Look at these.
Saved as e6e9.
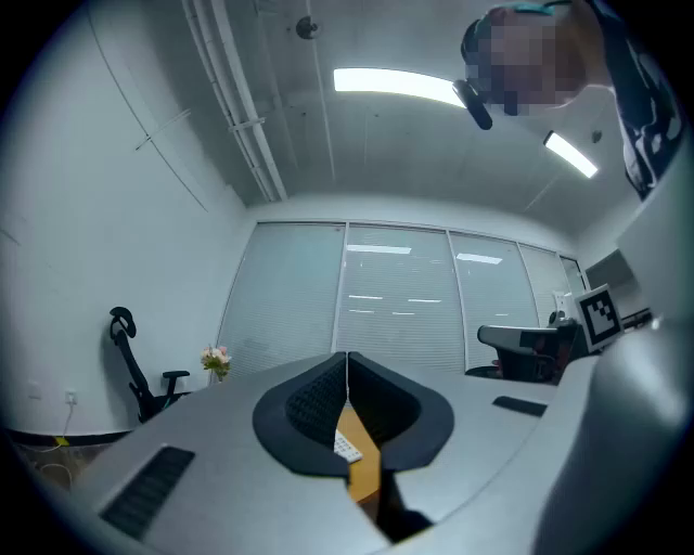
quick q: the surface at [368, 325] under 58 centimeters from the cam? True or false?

False.

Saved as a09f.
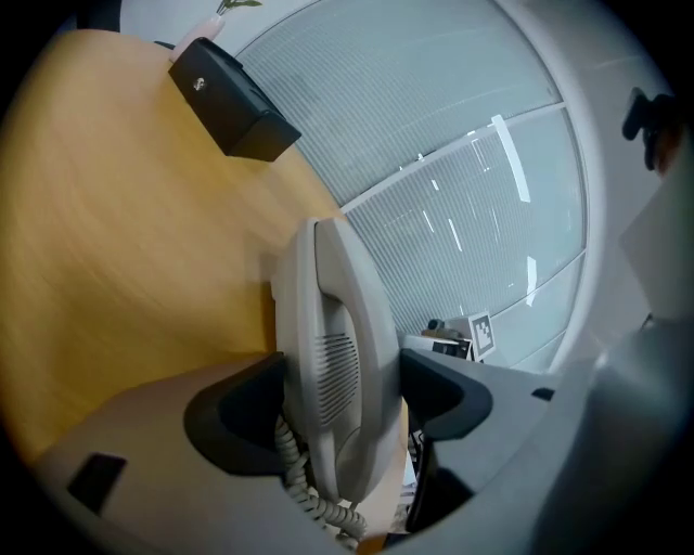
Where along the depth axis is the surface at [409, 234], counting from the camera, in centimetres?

76 centimeters.

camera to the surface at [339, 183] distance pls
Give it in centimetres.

68 centimeters.

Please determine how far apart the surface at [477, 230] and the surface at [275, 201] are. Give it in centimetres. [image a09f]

93 centimeters.

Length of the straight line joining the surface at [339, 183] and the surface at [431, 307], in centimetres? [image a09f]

86 centimeters.

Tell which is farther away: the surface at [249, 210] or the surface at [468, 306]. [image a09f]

The surface at [468, 306].

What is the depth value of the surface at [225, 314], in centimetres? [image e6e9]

136 centimeters.

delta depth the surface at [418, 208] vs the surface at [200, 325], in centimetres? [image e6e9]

67 centimeters.

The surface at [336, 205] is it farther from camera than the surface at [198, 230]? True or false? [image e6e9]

True.

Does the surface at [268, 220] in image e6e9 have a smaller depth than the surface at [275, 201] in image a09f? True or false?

False.

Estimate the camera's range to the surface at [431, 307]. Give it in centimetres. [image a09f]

94 centimeters.

